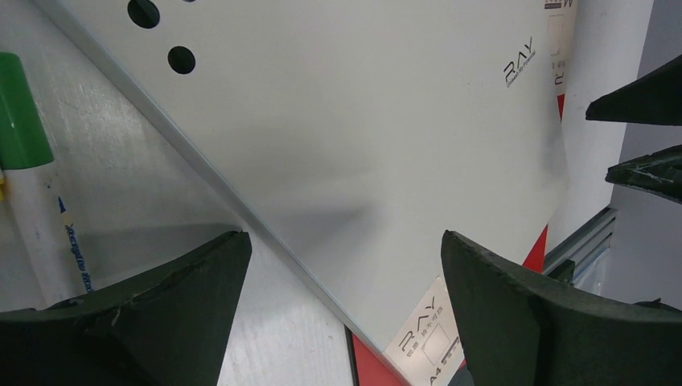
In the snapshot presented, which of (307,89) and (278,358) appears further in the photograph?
(278,358)

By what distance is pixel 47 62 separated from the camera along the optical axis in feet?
0.321

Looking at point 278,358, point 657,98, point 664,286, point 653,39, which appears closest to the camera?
point 278,358

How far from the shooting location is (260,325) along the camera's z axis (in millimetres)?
166

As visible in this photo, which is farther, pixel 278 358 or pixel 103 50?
pixel 278 358

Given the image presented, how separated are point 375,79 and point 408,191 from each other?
60 mm

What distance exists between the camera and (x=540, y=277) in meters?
0.093

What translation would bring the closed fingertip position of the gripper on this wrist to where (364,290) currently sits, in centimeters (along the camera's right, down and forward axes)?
(1.1, 2.9, 2.6)

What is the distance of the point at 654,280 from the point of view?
1.943 ft

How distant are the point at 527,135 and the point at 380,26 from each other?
6.29 inches

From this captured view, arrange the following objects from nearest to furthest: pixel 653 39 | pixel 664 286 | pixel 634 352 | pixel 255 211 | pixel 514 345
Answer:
pixel 634 352 < pixel 514 345 < pixel 255 211 < pixel 653 39 < pixel 664 286

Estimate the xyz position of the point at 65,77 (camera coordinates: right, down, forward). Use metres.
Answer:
(-0.082, -0.035, 0.101)

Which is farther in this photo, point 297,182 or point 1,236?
point 297,182

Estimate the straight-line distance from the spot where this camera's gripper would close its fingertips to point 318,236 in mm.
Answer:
10

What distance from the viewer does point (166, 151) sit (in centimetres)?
12.3

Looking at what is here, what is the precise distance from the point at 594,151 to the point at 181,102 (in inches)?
19.67

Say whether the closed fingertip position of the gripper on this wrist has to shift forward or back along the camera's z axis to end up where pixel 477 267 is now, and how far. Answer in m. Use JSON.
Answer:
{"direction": "back", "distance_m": 0.042}

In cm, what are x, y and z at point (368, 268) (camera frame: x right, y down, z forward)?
(1.1, 3.6, 17.4)

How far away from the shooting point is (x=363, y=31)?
0.478ft

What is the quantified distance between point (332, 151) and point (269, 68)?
1.63 inches

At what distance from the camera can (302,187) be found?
14.2 centimetres

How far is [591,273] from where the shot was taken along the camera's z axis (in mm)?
577

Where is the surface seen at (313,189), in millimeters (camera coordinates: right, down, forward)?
(-14, -3, 145)

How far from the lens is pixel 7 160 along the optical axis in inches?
3.72

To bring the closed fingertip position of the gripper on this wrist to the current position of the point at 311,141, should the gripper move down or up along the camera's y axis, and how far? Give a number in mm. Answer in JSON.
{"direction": "up", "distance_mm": 40}

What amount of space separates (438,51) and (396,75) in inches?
1.34

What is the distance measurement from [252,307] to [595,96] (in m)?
0.439
